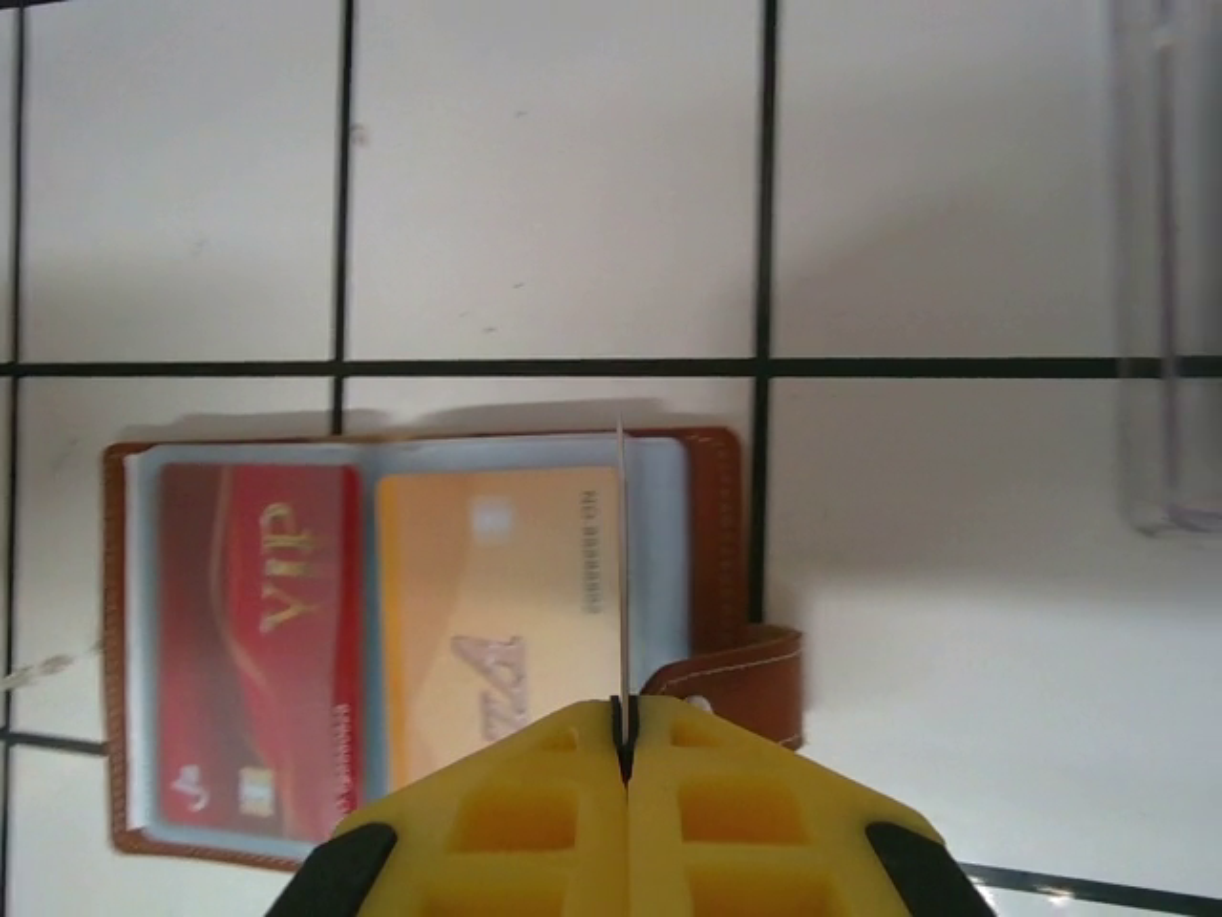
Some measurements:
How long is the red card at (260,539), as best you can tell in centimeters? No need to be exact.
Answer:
It's about 8 cm long.
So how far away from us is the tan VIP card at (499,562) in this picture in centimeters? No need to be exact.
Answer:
It's about 16 cm away.
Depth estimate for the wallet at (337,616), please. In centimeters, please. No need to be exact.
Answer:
It's 17 cm away.
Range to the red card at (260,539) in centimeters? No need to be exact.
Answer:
About 17 cm from the camera.
